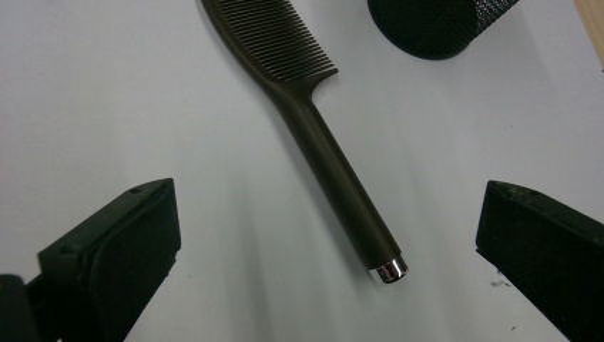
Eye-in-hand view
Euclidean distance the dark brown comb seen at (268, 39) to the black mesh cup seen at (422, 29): 92 mm
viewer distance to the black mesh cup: 185 mm
